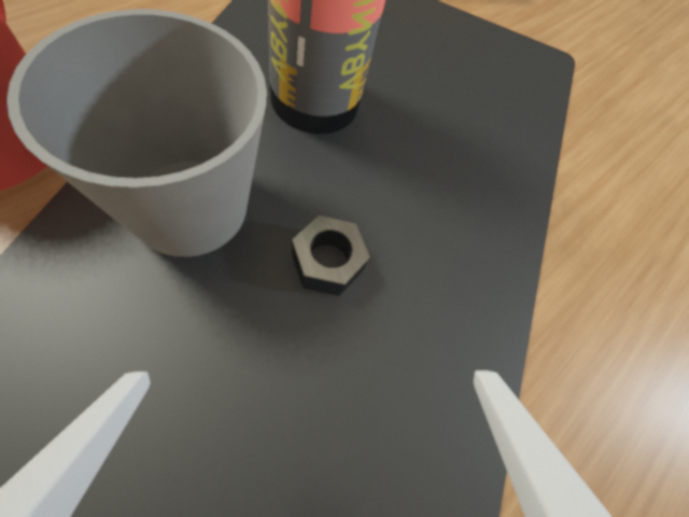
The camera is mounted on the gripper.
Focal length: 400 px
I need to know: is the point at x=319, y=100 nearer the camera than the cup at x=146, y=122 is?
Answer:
Nope
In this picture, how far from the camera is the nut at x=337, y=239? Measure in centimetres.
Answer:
19.8
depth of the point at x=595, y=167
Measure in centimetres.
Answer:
26.2
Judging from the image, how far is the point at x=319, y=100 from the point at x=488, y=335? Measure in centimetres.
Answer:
15.0
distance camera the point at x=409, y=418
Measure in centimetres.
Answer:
17.6
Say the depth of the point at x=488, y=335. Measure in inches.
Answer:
7.8
